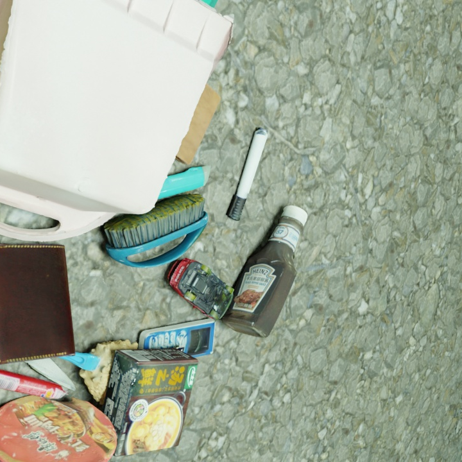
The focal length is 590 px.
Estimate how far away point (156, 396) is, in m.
0.682
